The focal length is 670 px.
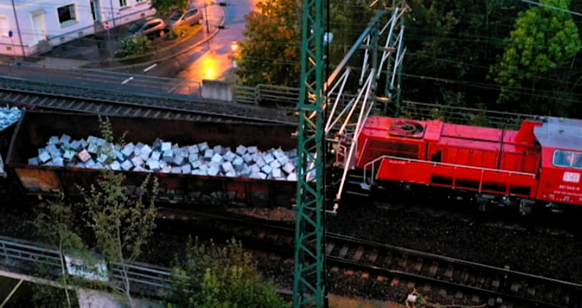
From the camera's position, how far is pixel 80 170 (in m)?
22.8

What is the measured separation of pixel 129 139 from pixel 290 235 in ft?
24.5

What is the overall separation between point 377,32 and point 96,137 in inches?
437

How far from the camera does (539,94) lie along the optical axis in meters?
31.4

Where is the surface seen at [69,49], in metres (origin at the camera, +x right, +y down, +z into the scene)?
(-15.85, -7.45, 47.79)

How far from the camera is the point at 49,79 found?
41.4 meters

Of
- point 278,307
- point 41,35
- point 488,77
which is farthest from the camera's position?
point 41,35

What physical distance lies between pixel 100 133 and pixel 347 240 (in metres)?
10.2

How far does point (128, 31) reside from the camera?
49826 mm

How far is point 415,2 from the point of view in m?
32.2

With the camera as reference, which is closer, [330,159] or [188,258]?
[188,258]

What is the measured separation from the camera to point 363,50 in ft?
110

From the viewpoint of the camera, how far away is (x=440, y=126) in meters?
23.3

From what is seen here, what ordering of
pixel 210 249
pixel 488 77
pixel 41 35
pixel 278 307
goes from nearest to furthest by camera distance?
pixel 278 307 → pixel 210 249 → pixel 488 77 → pixel 41 35

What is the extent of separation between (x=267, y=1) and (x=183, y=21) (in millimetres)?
19608

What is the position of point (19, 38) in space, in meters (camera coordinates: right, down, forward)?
(-18.87, -8.02, 46.32)

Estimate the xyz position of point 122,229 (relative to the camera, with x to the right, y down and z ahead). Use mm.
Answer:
(-5517, 2480, 21728)

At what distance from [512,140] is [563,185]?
223cm

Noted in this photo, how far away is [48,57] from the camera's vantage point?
1844 inches

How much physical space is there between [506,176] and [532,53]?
33.8 ft

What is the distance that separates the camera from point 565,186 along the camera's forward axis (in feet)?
69.9

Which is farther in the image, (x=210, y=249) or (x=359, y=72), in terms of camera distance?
(x=359, y=72)

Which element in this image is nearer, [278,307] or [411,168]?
[278,307]
